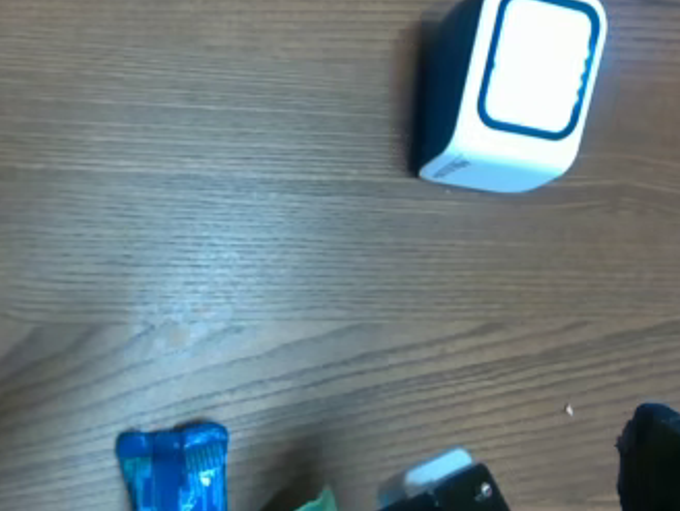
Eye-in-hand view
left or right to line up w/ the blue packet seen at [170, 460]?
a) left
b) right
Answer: a
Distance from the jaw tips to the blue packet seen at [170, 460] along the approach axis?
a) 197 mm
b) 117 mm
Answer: a
